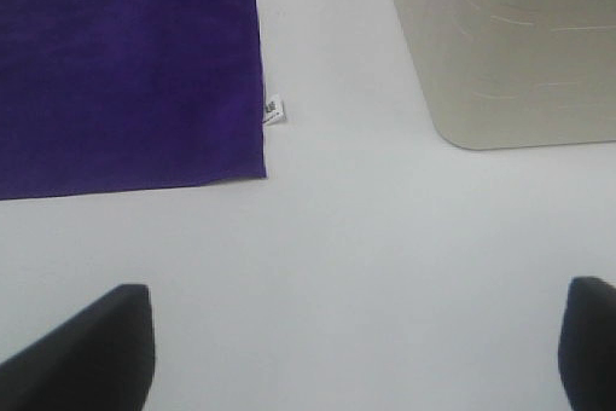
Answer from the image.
How far is the fingertip position from the tag seen at (275, 110) (meters)?
0.37
